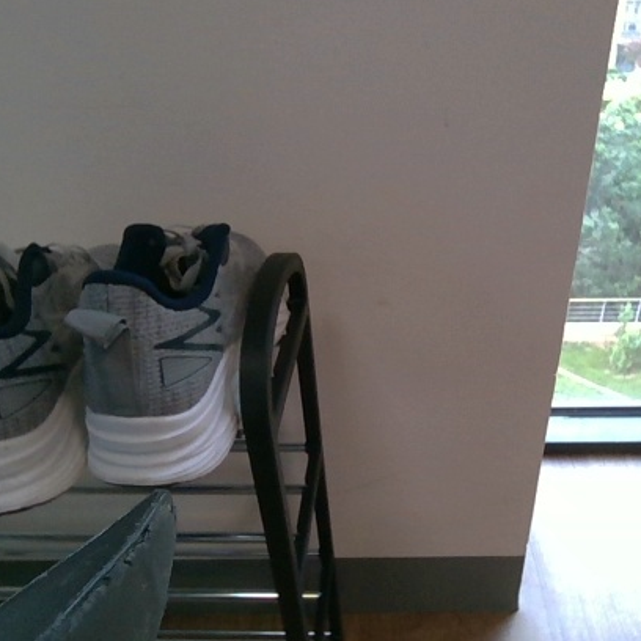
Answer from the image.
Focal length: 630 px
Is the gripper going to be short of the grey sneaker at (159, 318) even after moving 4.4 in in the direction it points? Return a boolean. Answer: true
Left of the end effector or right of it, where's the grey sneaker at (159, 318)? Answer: left
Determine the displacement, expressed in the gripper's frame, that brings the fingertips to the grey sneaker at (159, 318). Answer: left by 4.8 in, then down by 2.5 in, then forward by 8.2 in
